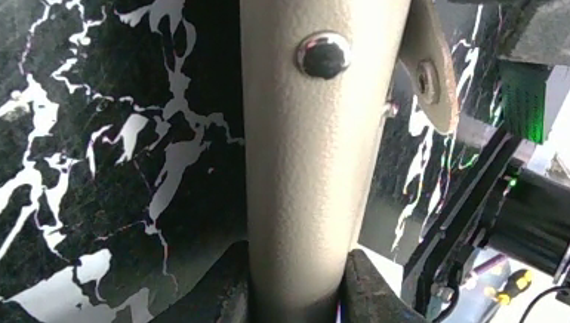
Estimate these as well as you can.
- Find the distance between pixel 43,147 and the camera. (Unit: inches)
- Roughly 3.7 inches.
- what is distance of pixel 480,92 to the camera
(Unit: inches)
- Pixel 480,92 sits about 12.2 inches away.
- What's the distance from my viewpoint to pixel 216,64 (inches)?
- Depth: 4.8 inches.
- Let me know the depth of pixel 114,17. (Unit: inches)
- The depth is 3.8 inches.
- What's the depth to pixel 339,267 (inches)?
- The depth is 4.5 inches.
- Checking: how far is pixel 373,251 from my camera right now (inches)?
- It's 10.5 inches away.
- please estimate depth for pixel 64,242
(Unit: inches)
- Approximately 4.2 inches.
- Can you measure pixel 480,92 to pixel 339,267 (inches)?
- Straight line: 8.7 inches.
